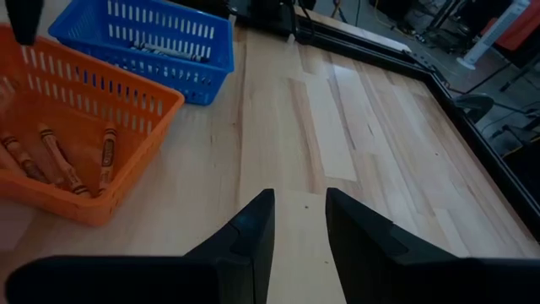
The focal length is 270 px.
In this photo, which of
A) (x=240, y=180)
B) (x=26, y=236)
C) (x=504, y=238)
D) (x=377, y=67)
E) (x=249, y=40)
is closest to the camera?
(x=26, y=236)

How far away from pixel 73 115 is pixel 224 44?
169 mm

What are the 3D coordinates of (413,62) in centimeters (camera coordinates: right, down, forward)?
(30.2, -19.6, 59.0)

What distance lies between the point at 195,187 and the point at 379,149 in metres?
0.247

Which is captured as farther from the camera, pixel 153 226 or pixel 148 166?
pixel 148 166

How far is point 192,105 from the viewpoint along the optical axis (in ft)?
0.982

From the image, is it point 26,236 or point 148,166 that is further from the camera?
point 148,166

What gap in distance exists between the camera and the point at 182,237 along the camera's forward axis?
0.203m

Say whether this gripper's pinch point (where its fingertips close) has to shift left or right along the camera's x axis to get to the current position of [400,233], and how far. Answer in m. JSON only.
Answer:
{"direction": "right", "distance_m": 0.021}

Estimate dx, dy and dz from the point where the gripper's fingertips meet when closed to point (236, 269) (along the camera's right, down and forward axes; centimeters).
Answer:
(-1.7, 0.1, -6.4)

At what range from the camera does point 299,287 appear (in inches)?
8.18

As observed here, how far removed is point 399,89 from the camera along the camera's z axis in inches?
20.31

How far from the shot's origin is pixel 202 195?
0.232m

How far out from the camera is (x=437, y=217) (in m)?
0.314

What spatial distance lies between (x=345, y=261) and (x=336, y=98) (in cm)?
35.8

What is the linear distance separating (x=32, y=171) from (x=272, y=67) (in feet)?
1.019

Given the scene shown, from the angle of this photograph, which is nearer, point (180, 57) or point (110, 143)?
point (110, 143)

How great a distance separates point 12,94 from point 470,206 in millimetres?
496

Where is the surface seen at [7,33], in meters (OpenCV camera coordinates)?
(-0.196, -0.088, 0.201)

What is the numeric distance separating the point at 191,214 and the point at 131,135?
0.092 metres

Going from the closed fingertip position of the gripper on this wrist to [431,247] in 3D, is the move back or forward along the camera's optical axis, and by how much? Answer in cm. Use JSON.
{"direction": "back", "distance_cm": 4.6}

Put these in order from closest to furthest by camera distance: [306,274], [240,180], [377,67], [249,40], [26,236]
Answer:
[26,236] < [306,274] < [240,180] < [249,40] < [377,67]

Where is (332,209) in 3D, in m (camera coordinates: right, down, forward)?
(0.020, 0.019, 0.093)

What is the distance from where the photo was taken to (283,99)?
36.6cm

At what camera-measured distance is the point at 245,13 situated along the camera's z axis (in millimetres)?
456

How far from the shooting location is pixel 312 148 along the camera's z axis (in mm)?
320

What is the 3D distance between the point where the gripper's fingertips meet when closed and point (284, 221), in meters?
0.139
